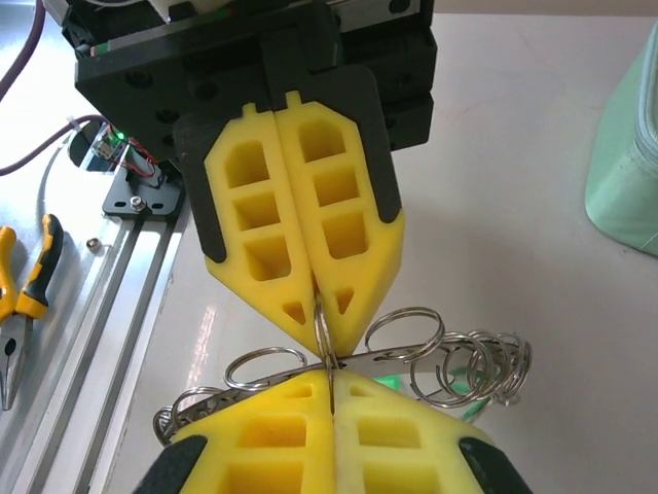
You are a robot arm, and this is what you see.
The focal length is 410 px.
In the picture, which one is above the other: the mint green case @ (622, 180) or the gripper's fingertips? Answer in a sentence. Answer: The mint green case @ (622, 180) appears above the gripper's fingertips in the picture.
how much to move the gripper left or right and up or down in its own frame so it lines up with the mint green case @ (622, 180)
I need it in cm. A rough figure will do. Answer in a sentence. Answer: In the end effector's frame, pointing the fingers straight at the mint green case @ (622, 180) calls for a shift of 22 centimeters right and 2 centimeters down.
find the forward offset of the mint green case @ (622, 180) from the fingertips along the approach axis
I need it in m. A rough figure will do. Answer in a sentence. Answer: The forward distance from the fingertips along the approach axis to the mint green case @ (622, 180) is 0.23 meters.
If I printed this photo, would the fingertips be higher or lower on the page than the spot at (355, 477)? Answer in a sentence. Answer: The fingertips are higher in the photo.
